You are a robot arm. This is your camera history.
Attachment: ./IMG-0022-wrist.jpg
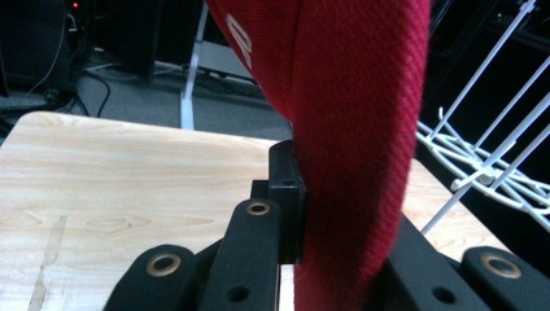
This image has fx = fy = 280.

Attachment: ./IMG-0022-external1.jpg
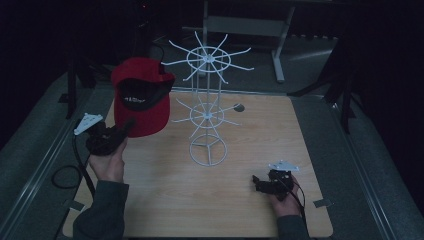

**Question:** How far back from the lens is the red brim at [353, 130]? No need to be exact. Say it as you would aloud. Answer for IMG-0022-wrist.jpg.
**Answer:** Six centimetres

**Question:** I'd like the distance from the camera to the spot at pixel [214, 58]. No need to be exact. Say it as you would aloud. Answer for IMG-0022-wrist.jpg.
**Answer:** One hundred sixty-one centimetres

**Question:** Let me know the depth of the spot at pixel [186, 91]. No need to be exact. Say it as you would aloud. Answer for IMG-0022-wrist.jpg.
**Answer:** One hundred sixty-six centimetres

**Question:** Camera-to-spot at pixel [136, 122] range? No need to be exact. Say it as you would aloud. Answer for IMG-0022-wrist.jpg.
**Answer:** One hundred forty-two centimetres

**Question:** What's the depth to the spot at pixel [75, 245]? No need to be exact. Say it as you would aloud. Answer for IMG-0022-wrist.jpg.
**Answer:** Twenty-seven centimetres

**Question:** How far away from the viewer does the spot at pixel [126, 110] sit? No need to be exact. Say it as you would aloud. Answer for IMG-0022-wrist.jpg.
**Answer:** One hundred forty-five centimetres

